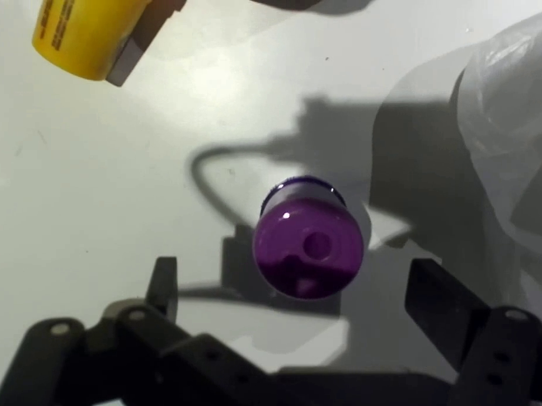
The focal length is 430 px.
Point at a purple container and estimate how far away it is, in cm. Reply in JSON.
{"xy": [308, 247], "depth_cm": 17.6}
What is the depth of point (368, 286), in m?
0.24
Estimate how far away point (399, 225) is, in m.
0.23
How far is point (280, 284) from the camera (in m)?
0.18
